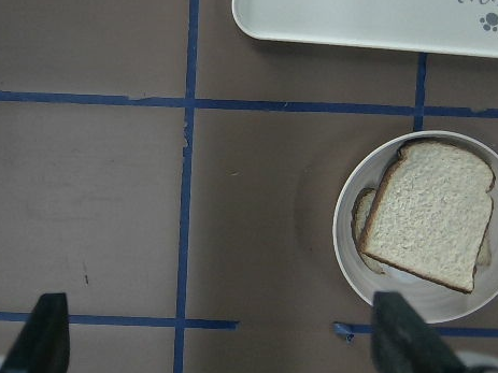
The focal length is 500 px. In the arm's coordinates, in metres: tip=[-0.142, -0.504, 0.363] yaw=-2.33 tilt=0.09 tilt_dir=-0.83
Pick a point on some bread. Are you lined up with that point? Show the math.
Bread: pixel (430, 213)
Spot straight below the gripper: (190, 172)
Gap right in the image ≈ 0.235 m
Gap up in the image ≈ -0.042 m
Image right, in the arm's axes = (cos(yaw), sin(yaw)) = (cos(-2.33), sin(-2.33)) = (-0.688, -0.725)
Image up, in the arm's axes = (-sin(yaw), cos(yaw)) = (0.725, -0.688)
Move = gap right * image right + gap up * image up = 0.235 * (-0.688, -0.725) + (-0.042) * (0.725, -0.688) = (-0.192, -0.141) m
Target = tip + move = (-0.142, -0.504) + (-0.192, -0.141) = (-0.334, -0.645) m
Length of the move = sqrt((-0.192)^2 + (-0.141)^2) = 0.238 m
Lined up (within 0.02 m)? 0.238 >= 0.02, so no
